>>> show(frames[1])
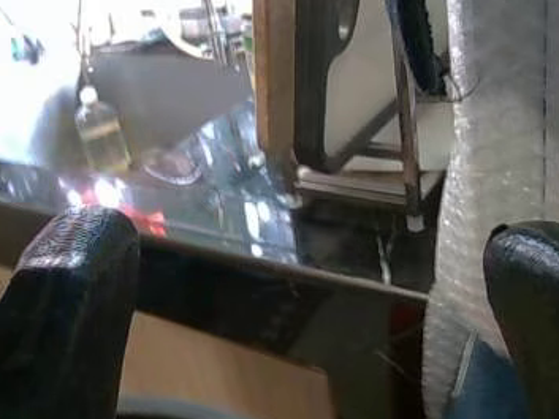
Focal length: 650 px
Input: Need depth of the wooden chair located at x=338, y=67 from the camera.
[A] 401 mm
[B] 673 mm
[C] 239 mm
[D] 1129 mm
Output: A
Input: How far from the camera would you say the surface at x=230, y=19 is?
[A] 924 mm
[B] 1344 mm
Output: A
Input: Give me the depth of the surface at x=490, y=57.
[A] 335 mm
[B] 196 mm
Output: B
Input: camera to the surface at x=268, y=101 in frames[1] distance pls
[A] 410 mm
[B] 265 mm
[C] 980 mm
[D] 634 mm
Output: A
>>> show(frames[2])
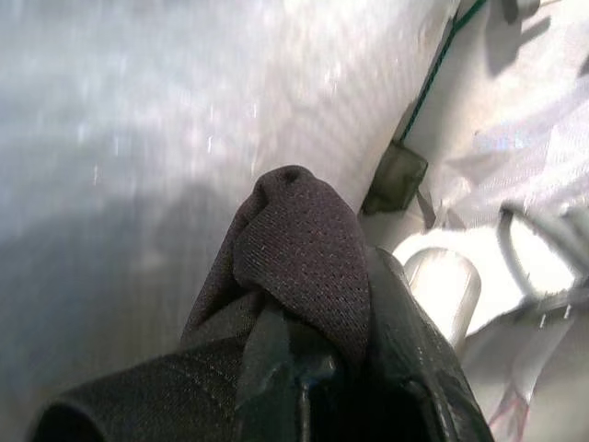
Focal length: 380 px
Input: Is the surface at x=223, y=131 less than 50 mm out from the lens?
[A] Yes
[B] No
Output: B
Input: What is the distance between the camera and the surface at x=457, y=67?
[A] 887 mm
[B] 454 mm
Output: B
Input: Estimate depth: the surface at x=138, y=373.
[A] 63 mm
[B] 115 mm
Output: A
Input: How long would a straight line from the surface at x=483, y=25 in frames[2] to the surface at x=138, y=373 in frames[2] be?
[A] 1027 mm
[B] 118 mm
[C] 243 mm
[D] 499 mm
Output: D
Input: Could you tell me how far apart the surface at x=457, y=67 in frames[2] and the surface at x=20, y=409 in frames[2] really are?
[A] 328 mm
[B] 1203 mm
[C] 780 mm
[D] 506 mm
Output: D
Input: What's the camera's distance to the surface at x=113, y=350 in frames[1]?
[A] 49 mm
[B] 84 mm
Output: B
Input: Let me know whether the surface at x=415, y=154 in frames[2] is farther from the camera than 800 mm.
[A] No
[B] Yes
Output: A
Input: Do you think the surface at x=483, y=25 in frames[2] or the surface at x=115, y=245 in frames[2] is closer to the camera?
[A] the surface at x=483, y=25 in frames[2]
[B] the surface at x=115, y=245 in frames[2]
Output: B
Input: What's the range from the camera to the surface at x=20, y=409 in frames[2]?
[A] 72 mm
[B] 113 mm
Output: B
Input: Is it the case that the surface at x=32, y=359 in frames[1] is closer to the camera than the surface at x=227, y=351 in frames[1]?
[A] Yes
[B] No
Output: A
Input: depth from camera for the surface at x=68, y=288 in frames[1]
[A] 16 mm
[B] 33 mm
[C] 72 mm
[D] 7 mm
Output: C
